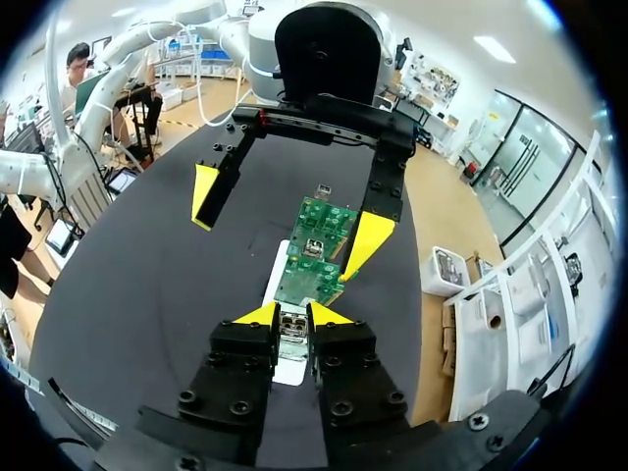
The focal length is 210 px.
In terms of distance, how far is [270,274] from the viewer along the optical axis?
1.040 feet

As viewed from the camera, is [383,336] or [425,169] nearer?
[383,336]

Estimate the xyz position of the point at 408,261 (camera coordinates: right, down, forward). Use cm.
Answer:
(23.4, 7.2, 40.3)

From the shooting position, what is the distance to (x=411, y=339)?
292 millimetres

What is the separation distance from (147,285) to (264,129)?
0.283 meters

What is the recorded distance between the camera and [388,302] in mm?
330

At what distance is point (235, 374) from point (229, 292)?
24.1cm

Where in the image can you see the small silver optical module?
(292,327)

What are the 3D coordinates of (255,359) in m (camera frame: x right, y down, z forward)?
(-0.018, 0.052, 0.068)

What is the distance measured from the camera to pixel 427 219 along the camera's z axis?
5.787 ft

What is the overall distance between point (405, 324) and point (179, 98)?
11.269 feet

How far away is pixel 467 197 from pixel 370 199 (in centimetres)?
354.2

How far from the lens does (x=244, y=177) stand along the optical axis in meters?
0.440

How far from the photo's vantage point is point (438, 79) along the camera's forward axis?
7.892 ft

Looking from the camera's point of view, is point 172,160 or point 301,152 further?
point 301,152

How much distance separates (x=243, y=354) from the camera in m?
0.071

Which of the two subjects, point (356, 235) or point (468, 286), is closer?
point (356, 235)

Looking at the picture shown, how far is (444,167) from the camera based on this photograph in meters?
2.882
